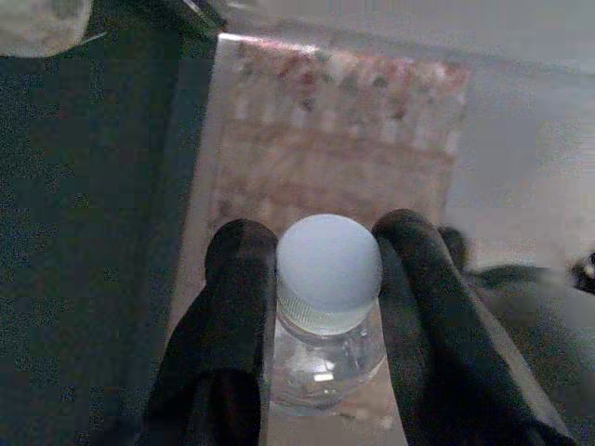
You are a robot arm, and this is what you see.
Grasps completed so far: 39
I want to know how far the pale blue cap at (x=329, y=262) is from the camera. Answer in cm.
9.2 centimetres
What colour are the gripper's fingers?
Black.
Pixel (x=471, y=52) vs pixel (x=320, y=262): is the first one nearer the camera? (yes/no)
no
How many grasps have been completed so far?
39 grasps.
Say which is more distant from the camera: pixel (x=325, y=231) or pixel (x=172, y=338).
pixel (x=325, y=231)
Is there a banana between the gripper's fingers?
No, there is no banana between the fingers.
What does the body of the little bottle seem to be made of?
Clear plastic or glass.
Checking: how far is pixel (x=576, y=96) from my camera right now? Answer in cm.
57.4 centimetres
